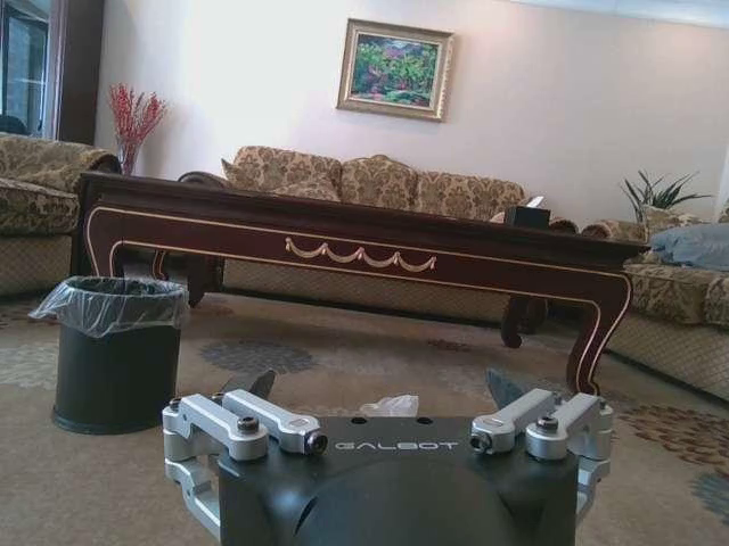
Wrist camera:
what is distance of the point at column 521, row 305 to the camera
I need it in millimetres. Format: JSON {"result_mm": 2032}
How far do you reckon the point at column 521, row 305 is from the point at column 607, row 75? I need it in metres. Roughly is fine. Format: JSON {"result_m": 2.34}
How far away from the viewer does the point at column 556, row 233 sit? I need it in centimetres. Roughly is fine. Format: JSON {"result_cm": 129}
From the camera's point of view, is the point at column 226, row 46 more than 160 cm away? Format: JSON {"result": true}
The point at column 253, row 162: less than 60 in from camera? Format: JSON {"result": false}
